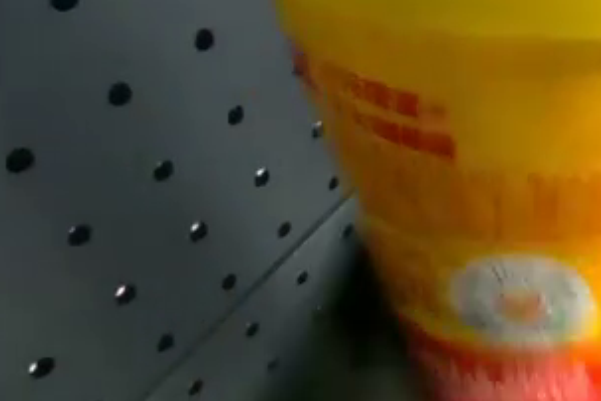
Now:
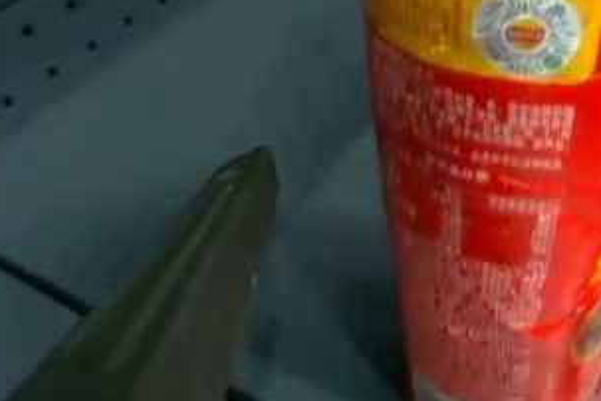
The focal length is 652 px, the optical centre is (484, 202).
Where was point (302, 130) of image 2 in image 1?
out of view
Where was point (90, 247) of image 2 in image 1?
out of view
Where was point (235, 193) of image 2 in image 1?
on the gripper
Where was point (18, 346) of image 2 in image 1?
out of view
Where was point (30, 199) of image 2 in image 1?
out of view
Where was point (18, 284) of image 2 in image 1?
out of view
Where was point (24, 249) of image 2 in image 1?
out of view
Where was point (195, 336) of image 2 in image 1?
on the gripper
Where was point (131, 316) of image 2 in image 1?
on the gripper
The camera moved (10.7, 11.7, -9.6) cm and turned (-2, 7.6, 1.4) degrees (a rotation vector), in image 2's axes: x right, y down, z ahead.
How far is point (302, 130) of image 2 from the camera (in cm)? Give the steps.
In image 1: out of view, so can't triangulate
Depth by eye ≈ 32.7 cm
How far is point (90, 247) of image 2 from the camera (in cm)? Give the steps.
In image 1: out of view, so can't triangulate
Depth by eye ≈ 27.7 cm
